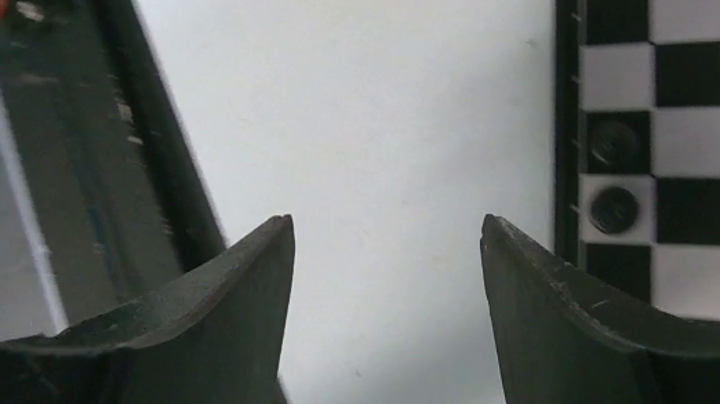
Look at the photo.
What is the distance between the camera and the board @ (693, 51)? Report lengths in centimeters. I'd estimate 27.8cm.
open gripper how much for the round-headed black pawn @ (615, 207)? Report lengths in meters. That'd be about 0.023m.
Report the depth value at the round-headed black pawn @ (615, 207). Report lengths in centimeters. Estimated at 28.1cm.
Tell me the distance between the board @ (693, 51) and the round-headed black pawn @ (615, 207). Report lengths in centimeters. ~9.0cm
